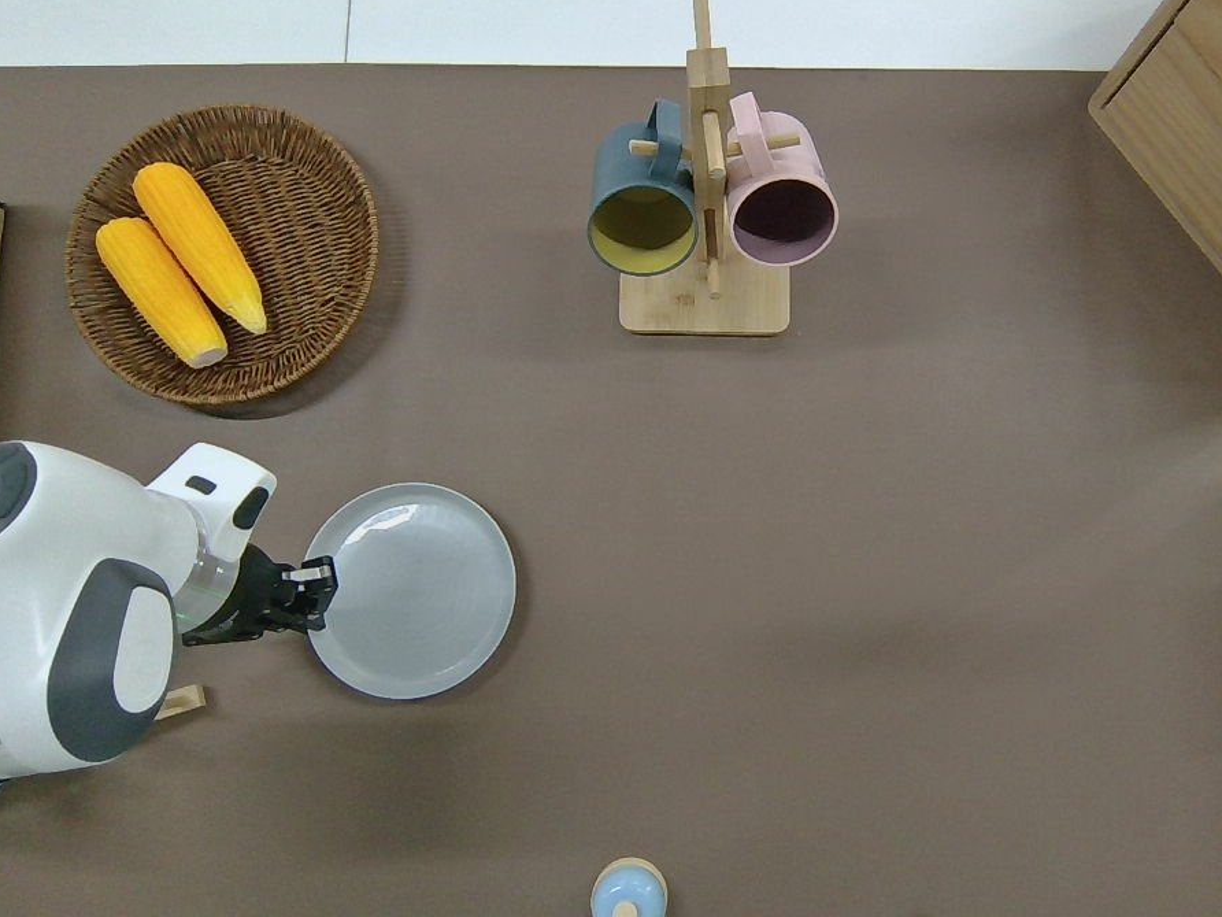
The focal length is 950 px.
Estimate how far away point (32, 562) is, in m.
0.495
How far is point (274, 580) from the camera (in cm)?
70.7
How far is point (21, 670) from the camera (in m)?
0.487
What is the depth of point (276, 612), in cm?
73.1
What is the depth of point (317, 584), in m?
0.750
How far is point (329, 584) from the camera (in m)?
0.742
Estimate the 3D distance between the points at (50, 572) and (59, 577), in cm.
0.5
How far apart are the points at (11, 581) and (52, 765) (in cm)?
10.1
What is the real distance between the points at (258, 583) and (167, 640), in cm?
13.6
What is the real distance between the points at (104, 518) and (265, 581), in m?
0.171
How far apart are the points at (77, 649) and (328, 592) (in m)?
0.259
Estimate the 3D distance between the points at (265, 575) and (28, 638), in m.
0.206
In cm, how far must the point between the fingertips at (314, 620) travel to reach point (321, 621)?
1.3
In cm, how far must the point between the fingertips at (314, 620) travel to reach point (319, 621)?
1.4
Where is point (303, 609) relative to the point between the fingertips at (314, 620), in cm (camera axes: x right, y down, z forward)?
1.2, -1.9, -4.7
